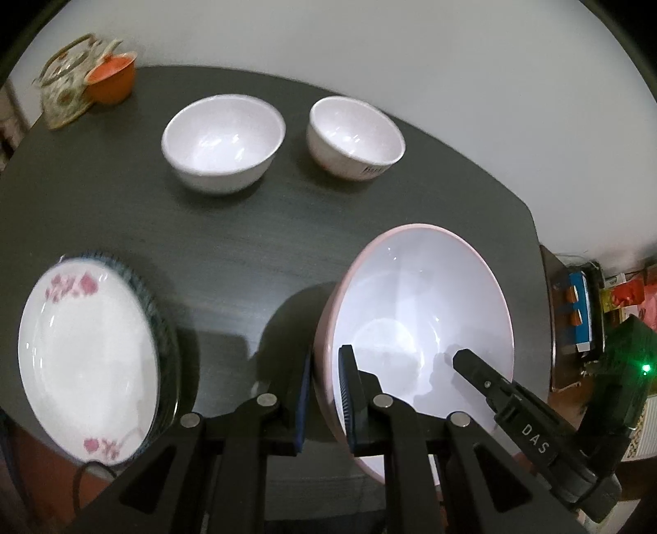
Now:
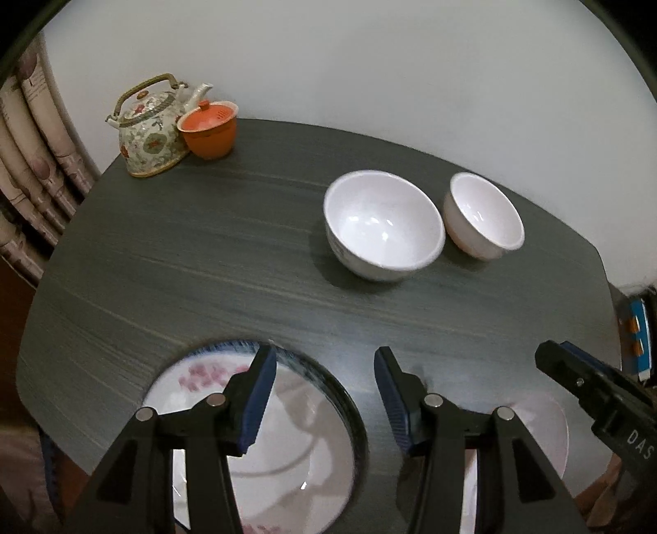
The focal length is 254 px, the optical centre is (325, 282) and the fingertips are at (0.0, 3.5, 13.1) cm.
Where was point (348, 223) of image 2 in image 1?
[192, 142]
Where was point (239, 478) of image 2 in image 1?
[82, 383]
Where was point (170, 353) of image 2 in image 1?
[38, 271]
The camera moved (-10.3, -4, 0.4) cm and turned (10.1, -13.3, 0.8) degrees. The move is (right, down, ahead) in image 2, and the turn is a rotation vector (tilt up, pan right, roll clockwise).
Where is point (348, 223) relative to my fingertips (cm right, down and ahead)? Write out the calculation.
In image 1: (192, 142)
Lens distortion: too large to triangulate
Depth by eye ≈ 25.8 cm
Right of the camera ≈ 2.3 cm
Down from the camera ≈ -6.2 cm
From the fingertips = (right, down, depth) - fingertips = (2.3, -6.2, 25.8) - (0.0, 3.5, 13.1) = (2.3, -9.7, 12.7) cm
Between the fingers? no
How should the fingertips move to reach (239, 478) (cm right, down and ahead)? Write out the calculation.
In image 1: (82, 383)
Lens distortion: too large to triangulate
Depth by eye ≈ 15.4 cm
Right of the camera ≈ -7.1 cm
Down from the camera ≈ 16.1 cm
From the fingertips = (right, down, depth) - fingertips = (-7.1, 16.1, 15.4) - (0.0, 3.5, 13.1) = (-7.1, 12.6, 2.3) cm
Between the fingers? no
